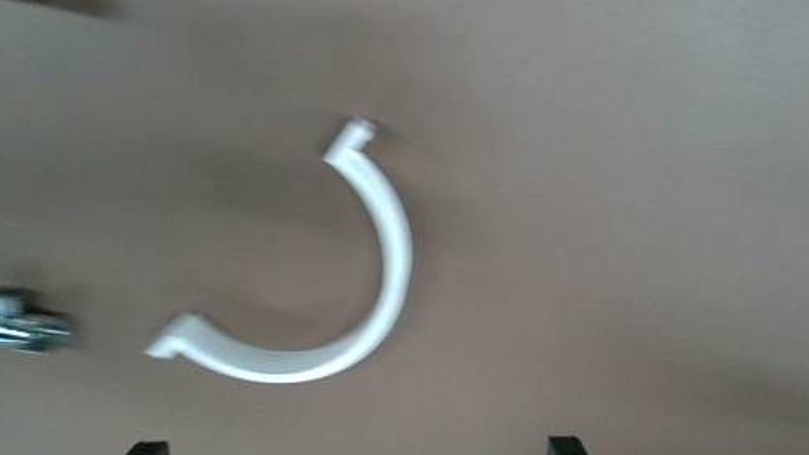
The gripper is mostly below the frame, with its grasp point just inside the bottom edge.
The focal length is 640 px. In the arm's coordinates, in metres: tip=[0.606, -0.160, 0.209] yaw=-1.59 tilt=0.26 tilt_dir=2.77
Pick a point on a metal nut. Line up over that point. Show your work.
Metal nut: at (12, 327)
Spot straight below the gripper: (417, 198)
Error right in the image ≈ -0.257 m
Error up in the image ≈ -0.082 m
Image right, in the arm's axes = (cos(yaw), sin(yaw)) = (cos(-1.59), sin(-1.59)) = (-0.019, -1.000)
Image up, in the arm's axes = (-sin(yaw), cos(yaw)) = (1.000, -0.019)
Move = error right × image right + error up × image up = -0.257 × (-0.019, -1.000) + (-0.082) × (1.000, -0.019) = (-0.077, 0.259) m
Goal = tip + move = (0.606, -0.160) + (-0.077, 0.259) = (0.529, 0.099) m
Distance to move = √((-0.077)² + 0.259²) = 0.270 m
Already lined up (within 0.02 m)? 0.270 ≥ 0.02, so no
